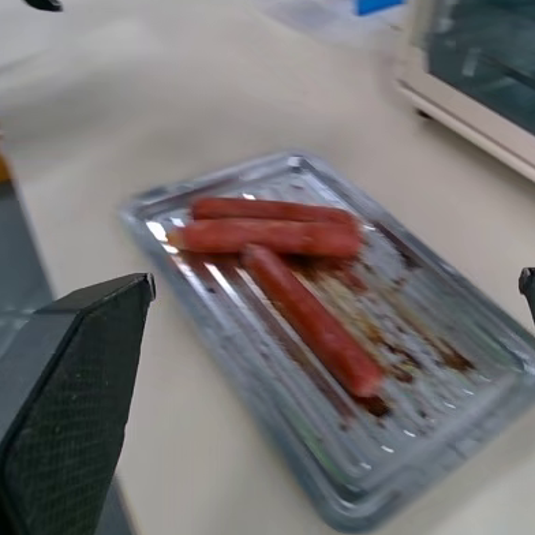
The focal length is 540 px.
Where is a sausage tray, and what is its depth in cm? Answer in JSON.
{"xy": [466, 370], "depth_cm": 27.5}
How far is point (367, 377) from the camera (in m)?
0.25
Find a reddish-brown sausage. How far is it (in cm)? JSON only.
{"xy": [322, 333], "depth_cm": 26.4}
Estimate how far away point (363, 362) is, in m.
0.26
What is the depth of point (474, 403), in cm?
26.0
